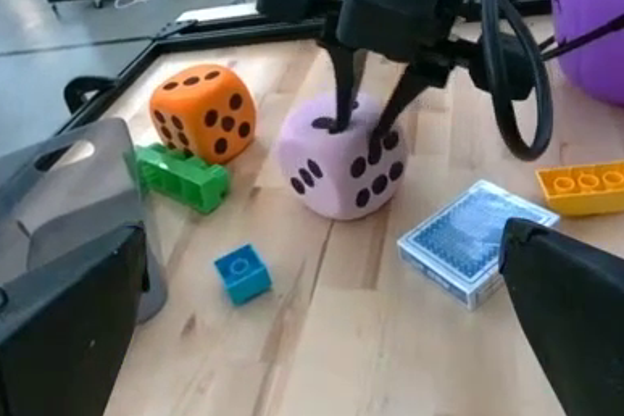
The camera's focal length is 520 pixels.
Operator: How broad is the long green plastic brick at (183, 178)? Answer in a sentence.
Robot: In reality, the long green plastic brick at (183, 178) is 4.1 cm wide.
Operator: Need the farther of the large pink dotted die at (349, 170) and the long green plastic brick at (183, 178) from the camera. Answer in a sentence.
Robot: As for the large pink dotted die at (349, 170) and the long green plastic brick at (183, 178), the farther away is the long green plastic brick.
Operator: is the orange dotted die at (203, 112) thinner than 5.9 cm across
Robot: nope
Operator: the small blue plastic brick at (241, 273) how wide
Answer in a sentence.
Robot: The real width of the small blue plastic brick at (241, 273) is roughly 3.3 cm.
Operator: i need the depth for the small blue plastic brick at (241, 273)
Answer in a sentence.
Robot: The scene depth at the small blue plastic brick at (241, 273) is 37.4 cm.
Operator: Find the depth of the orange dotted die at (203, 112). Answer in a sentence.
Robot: In this image, the depth of the orange dotted die at (203, 112) is roughly 50.0 cm.
